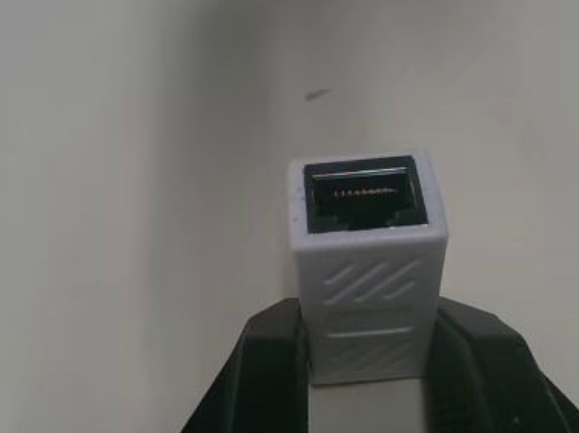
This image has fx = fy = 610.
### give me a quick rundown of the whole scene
Two dark gripper fingers come in from the bottom of the frame on either side of a small white plastic block with a socket in its end. The background is a plain pale surface with a soft shadow and one small dark mark.

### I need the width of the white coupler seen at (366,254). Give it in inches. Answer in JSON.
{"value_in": 0.8}

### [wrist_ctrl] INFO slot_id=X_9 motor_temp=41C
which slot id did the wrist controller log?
The logged slot id is X_9.

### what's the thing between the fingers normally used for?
joining network cables

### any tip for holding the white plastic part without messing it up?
Grip it by its flat outer sides with light force and keep the fingertips clear of the socket opening.

